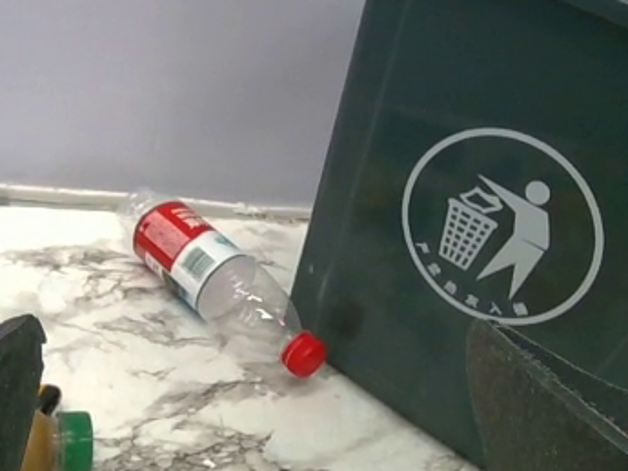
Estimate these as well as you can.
Input: In this photo, does the bin at pixel (554,164) lie less than 0.3 m from the point the shot was taken from? (Y/N)
Output: N
Input: Out of the surface at (115,222) and the surface at (472,139), which one is the farther away?
Output: the surface at (115,222)
Input: So how far away from us is the surface at (206,437) in this picture in metres? Roughly is fine.
Output: ~0.50 m
Input: What is the depth value of the surface at (583,440) in metres? Roughly is fine.
Output: ~0.09 m
Input: What's the depth of the surface at (153,137) in this frame in metres? Roughly is fine.
Output: ~0.72 m
